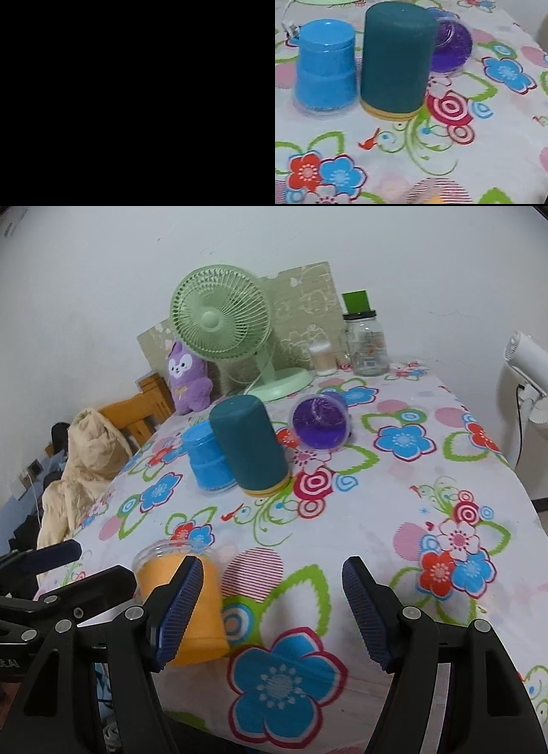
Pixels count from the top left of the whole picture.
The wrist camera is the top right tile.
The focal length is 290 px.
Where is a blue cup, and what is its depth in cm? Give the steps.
Location: (325, 75)
Endpoints: (297, 66), (356, 66)
Apparent size = 356 − 297 = 59 px
Real size ≈ 5.8 cm
Distance = focal length × real size / apparent size = 290 × 5.8 / 59 = 28.5 cm
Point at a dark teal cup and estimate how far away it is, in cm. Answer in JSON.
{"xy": [396, 62], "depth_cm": 24.6}
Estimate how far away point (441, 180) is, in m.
0.253
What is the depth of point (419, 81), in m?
0.268
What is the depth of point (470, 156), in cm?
27.3
